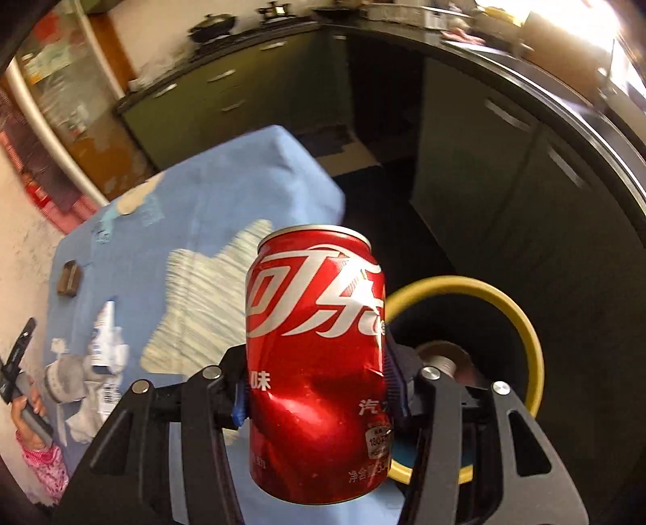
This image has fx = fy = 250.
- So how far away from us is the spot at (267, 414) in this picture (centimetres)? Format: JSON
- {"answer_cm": 6.8}
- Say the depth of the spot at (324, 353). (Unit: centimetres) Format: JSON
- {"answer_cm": 7.6}
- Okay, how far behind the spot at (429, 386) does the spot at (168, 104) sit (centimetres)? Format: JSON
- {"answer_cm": 94.2}
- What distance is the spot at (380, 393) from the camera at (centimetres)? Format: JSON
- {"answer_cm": 7.5}
